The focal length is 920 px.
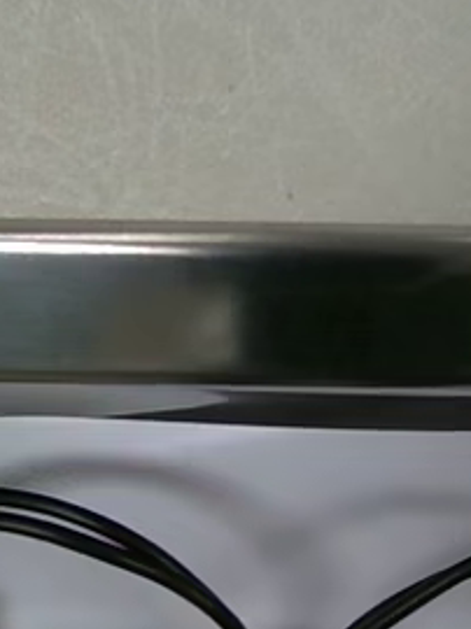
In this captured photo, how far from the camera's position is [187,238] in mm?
69

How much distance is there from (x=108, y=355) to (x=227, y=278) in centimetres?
1.1

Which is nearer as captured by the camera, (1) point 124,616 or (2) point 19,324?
(2) point 19,324

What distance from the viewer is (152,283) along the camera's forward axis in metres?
0.069

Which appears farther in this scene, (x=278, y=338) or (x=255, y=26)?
(x=255, y=26)

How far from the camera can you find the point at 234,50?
9.4 centimetres

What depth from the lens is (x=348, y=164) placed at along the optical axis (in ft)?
0.314

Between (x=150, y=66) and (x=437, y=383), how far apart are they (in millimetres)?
46

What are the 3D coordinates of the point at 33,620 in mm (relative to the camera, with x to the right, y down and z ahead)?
(-23, 36, 107)

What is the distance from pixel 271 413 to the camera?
99 mm

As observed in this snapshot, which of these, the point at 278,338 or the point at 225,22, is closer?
the point at 278,338

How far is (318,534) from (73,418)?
0.099 feet

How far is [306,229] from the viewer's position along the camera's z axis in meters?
0.069

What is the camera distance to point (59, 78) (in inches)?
3.78

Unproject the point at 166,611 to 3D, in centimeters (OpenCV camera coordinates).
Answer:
(-0.8, 3.5, 10.6)

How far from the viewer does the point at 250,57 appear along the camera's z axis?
9.4cm

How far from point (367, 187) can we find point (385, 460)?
3.0 cm

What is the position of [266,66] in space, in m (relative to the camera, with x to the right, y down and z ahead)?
(0.003, -0.025, 0.095)

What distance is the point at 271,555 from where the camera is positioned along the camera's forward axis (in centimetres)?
10.4

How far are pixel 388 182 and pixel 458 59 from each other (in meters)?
0.014
